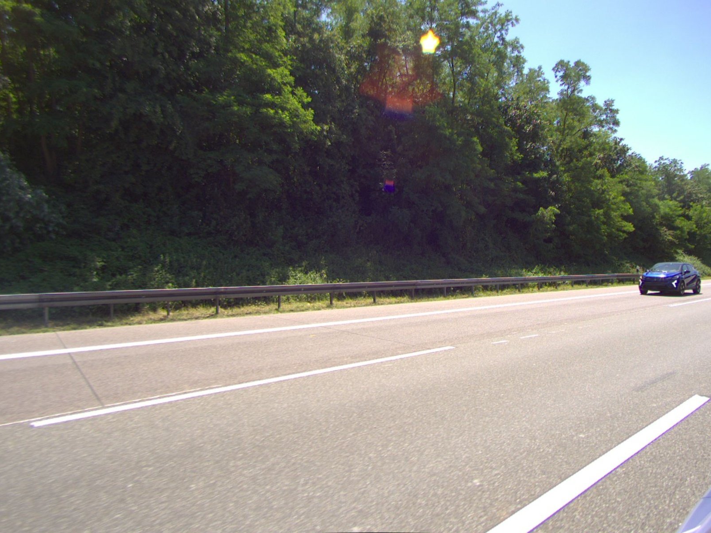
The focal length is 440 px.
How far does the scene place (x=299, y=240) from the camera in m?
20.1

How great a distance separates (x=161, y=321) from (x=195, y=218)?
707cm

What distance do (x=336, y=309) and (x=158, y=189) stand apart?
9.63m

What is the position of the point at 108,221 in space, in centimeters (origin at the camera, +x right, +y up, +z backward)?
(-857, 151, -1580)

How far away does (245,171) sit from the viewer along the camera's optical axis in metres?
18.4

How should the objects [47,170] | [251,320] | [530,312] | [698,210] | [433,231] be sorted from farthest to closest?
1. [698,210]
2. [433,231]
3. [47,170]
4. [530,312]
5. [251,320]

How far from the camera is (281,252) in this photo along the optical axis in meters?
18.4

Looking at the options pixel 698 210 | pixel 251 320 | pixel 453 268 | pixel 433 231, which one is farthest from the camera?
pixel 698 210

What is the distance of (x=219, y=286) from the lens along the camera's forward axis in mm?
14796

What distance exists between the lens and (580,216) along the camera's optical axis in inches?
1321

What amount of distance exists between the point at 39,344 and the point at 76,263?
6428mm

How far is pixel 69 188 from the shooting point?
1785 centimetres

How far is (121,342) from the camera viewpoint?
8.36 m

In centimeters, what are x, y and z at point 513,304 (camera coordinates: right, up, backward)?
(549, -128, -1507)

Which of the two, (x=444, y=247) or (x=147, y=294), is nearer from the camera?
(x=147, y=294)

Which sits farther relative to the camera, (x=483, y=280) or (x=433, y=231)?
(x=433, y=231)

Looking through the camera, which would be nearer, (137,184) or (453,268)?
(137,184)

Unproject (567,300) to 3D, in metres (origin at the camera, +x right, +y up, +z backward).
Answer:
(8.25, -1.26, -16.79)

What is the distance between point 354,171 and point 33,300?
1773cm

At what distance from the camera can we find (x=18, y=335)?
9.47 m

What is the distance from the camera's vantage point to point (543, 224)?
109ft

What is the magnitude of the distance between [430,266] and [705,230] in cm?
5275

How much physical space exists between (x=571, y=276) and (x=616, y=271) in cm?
1174
